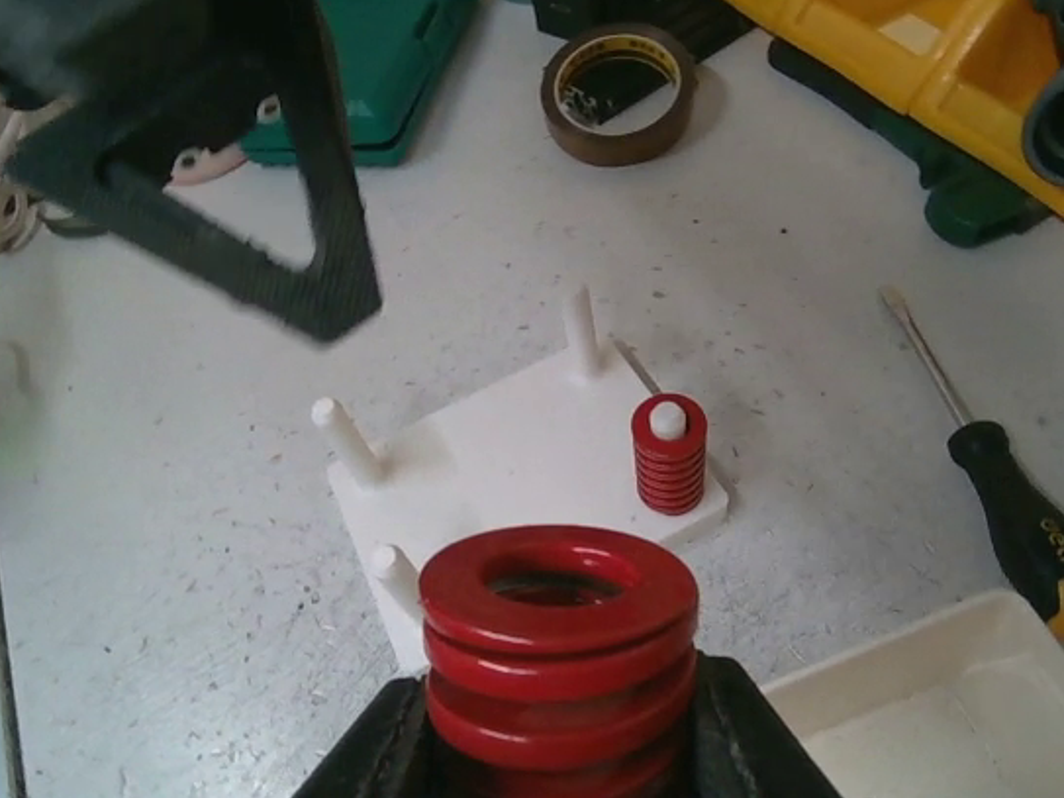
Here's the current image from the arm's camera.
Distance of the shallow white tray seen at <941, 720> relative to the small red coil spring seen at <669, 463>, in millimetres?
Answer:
Around 140 millimetres.
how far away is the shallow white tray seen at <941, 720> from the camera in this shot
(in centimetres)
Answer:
Around 28.3 centimetres.
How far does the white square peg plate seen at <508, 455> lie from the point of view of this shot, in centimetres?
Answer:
Around 36.3 centimetres.
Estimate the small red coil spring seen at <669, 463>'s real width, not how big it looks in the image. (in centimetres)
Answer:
Around 2.8 centimetres.
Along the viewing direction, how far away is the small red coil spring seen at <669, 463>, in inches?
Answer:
Around 11.7 inches.
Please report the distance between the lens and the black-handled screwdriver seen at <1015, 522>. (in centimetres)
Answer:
Around 29.9 centimetres.
